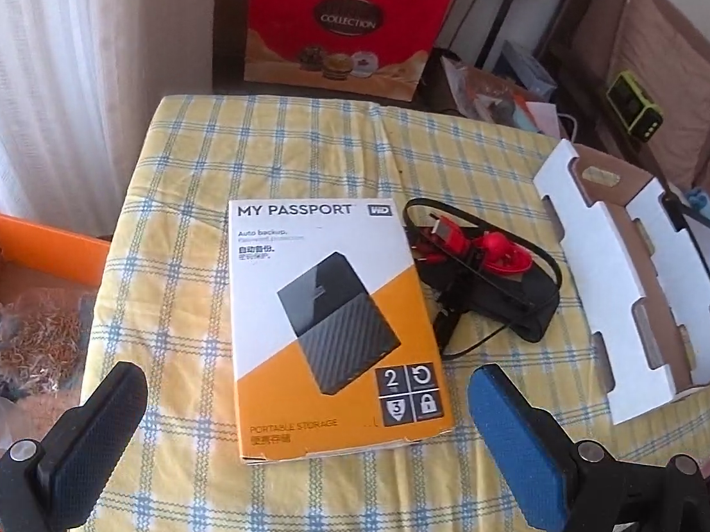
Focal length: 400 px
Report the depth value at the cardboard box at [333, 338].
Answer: That's 7.3 inches.
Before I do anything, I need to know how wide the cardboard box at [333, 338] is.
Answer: That'd be about 3.9 inches.
